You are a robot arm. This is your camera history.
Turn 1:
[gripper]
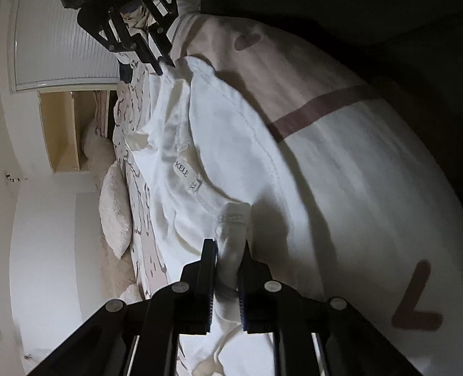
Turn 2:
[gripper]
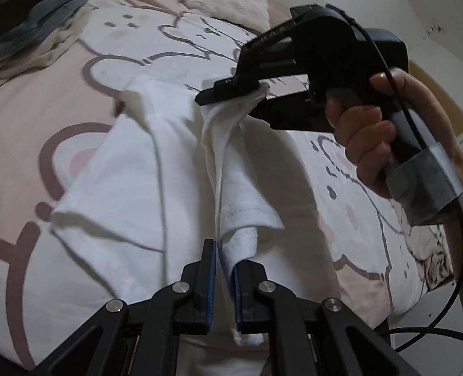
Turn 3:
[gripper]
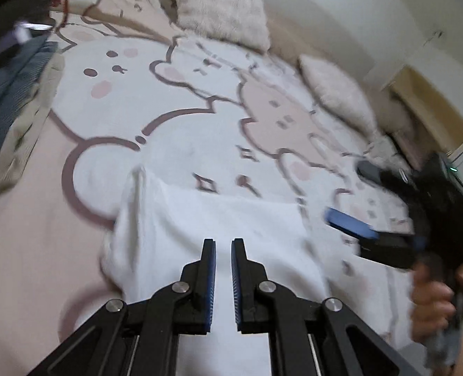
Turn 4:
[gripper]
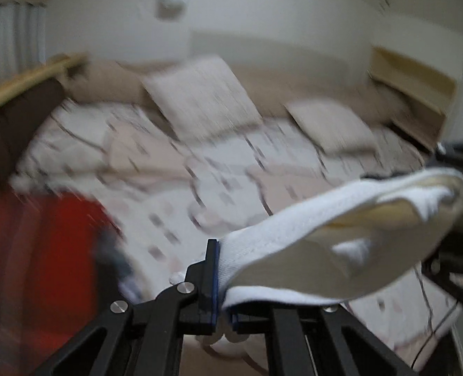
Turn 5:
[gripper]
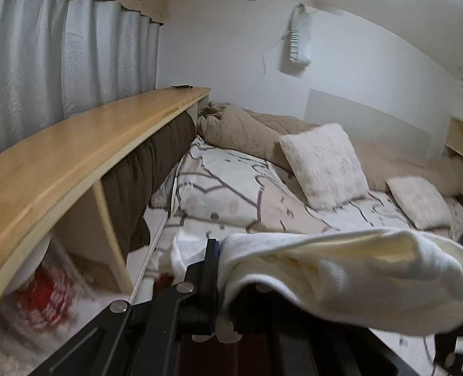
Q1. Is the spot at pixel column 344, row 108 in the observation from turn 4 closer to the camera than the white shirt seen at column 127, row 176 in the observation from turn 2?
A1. No.

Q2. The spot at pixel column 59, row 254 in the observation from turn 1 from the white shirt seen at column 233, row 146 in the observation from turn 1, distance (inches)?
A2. 60.7 inches.

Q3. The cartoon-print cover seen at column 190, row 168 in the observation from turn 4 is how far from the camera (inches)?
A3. 23.7 inches.

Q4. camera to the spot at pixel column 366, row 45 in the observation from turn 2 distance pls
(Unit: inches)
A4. 3.9 inches.

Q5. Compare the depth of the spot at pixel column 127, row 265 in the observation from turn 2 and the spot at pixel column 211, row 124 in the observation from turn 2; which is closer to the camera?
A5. The spot at pixel column 127, row 265 in the observation from turn 2.

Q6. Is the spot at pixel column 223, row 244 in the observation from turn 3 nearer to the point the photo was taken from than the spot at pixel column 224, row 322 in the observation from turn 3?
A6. No.

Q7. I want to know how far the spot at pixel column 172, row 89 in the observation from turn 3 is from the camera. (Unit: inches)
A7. 11.9 inches.

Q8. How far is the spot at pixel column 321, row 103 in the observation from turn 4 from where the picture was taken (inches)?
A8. 35.5 inches.

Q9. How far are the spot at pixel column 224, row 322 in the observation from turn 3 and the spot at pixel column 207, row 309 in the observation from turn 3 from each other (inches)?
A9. 3.9 inches.

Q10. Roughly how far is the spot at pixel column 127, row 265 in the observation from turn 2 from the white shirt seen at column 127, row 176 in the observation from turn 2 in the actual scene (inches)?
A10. 2.4 inches.

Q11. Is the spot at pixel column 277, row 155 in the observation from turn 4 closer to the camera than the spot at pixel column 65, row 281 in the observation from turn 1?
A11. Yes.

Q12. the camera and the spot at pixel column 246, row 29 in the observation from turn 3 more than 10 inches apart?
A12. Yes.

